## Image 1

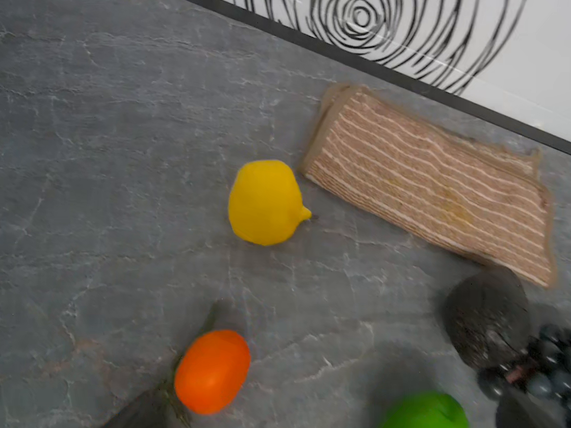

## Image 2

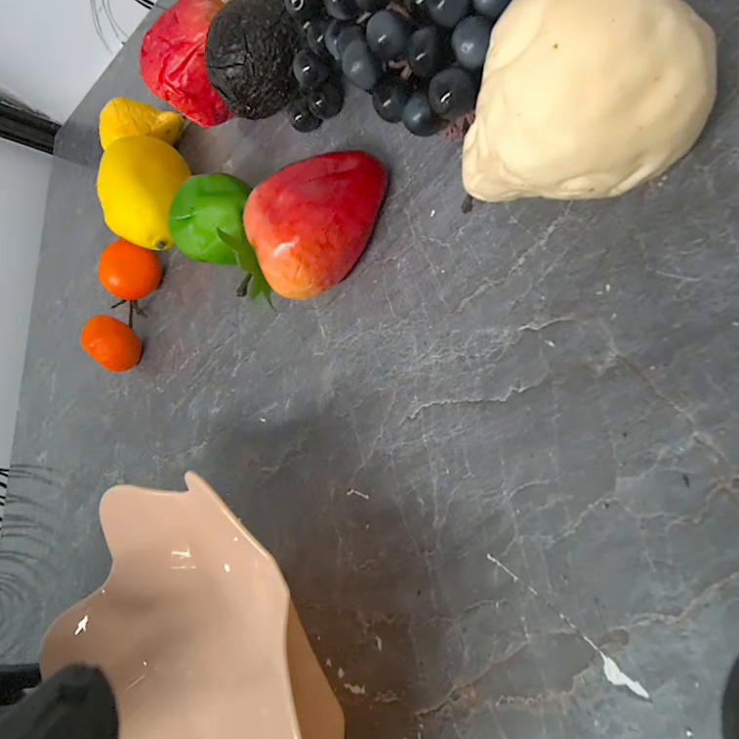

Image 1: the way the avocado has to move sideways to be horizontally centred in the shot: left.
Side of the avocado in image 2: left.
